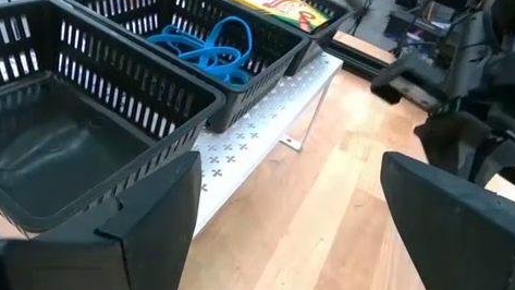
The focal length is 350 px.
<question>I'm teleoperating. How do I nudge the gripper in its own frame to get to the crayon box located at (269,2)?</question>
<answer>Left by 0.3cm, up by 2.8cm, forward by 27.0cm.</answer>
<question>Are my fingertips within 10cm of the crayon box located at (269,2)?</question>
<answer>Nope.</answer>
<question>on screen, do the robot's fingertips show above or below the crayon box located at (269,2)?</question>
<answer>Below.</answer>
